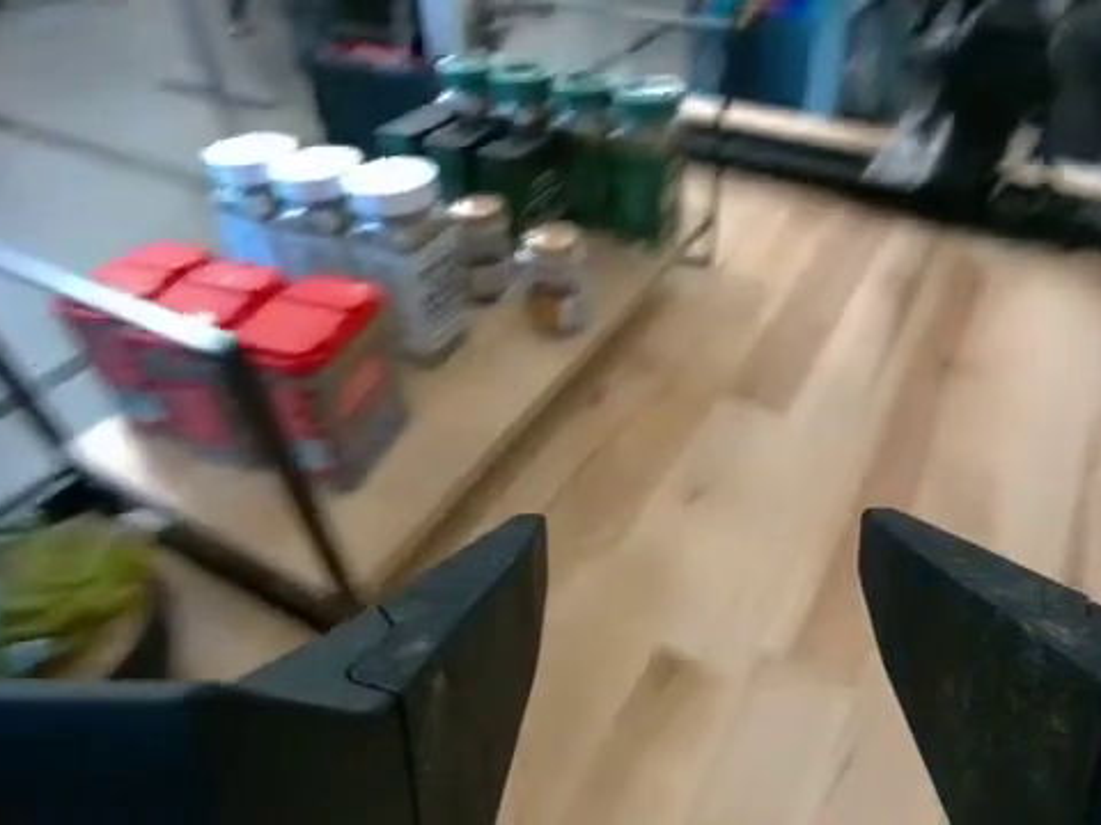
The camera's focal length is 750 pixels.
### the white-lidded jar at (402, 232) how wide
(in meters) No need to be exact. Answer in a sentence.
A gripper closing on the white-lidded jar at (402, 232) needs an opening of about 0.05 m.

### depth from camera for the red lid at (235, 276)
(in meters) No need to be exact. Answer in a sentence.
The z-distance from the camera to the red lid at (235, 276) is 0.35 m.

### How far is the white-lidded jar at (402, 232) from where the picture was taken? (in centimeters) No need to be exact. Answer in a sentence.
The white-lidded jar at (402, 232) is at a depth of 38 cm.

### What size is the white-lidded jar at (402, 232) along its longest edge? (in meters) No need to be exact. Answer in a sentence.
Taking its longest dimension, the white-lidded jar at (402, 232) measures about 0.11 m.

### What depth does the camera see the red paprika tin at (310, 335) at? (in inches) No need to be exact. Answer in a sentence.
The z-distance from the camera to the red paprika tin at (310, 335) is 12 in.

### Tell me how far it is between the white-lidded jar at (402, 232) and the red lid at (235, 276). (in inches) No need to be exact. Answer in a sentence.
As the crow flies, the white-lidded jar at (402, 232) to the red lid at (235, 276) is 3 in.

